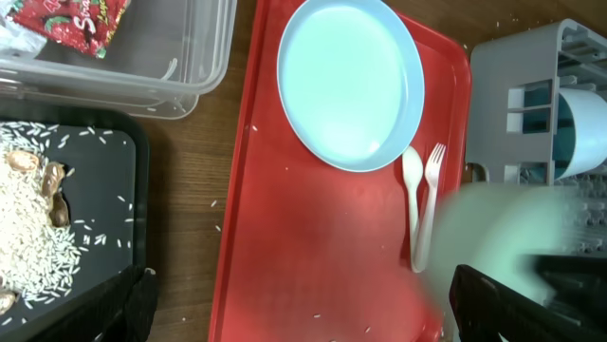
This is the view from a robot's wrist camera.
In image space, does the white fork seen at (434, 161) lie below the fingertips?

No

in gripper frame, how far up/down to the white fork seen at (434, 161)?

Down: 8.6cm

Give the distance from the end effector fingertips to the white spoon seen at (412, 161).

30.6cm

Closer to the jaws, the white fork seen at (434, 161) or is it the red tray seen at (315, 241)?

The red tray

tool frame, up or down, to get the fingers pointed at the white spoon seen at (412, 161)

Down

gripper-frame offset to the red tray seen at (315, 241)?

Right: 1.2cm, down: 13.3cm and forward: 18.5cm

